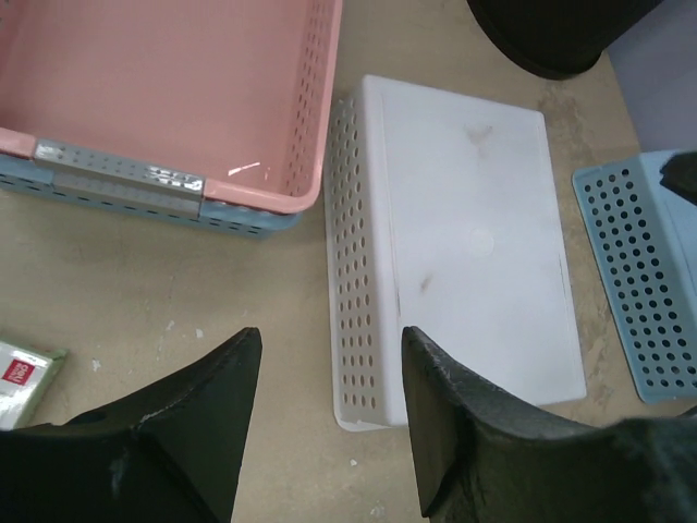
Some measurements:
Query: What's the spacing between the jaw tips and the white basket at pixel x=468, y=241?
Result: 217 millimeters
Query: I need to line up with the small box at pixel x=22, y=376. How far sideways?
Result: left: 189 millimeters
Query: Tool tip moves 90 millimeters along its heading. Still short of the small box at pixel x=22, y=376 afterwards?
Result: no
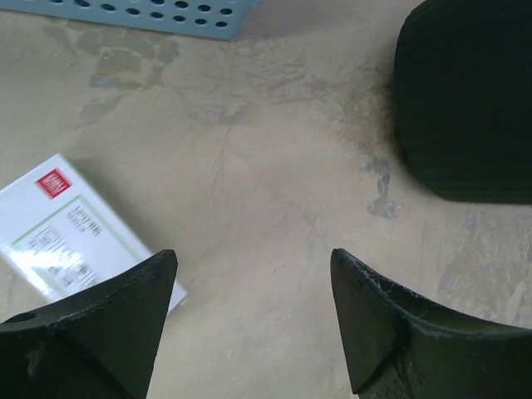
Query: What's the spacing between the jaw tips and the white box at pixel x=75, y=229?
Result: 105 millimeters
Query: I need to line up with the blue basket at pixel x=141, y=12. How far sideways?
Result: left: 77 millimeters
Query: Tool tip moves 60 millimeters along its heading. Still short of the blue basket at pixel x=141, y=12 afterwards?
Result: yes
